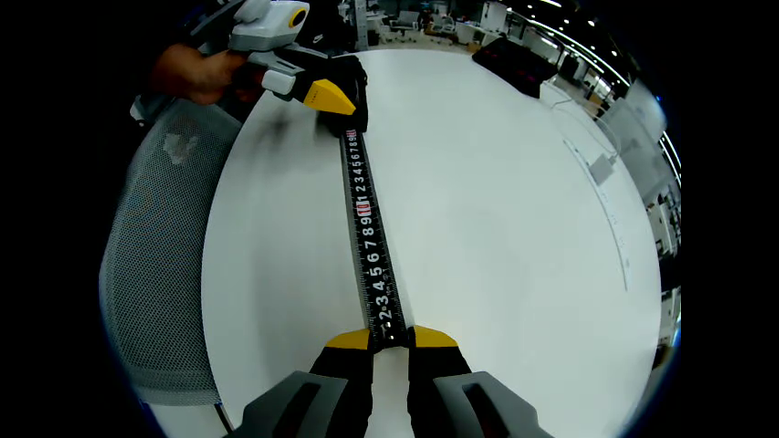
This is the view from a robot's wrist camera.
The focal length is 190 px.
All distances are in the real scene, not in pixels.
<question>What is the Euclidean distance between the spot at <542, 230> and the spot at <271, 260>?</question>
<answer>Best guess: 0.253 meters.</answer>
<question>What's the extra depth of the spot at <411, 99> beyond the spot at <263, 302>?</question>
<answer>Close to 0.090 meters.</answer>
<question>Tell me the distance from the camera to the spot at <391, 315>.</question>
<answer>I'd estimate 0.109 meters.</answer>
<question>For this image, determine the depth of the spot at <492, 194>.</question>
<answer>About 0.161 meters.</answer>
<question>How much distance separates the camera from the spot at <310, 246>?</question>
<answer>Its depth is about 0.145 meters.</answer>
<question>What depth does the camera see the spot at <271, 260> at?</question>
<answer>I'd estimate 0.141 meters.</answer>
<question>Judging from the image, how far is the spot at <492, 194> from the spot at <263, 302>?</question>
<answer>I get 0.224 meters.</answer>
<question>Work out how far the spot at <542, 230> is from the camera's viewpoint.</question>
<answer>It's about 0.149 meters away.</answer>
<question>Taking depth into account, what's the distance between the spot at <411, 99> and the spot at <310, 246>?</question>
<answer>Roughly 0.226 meters in a straight line.</answer>
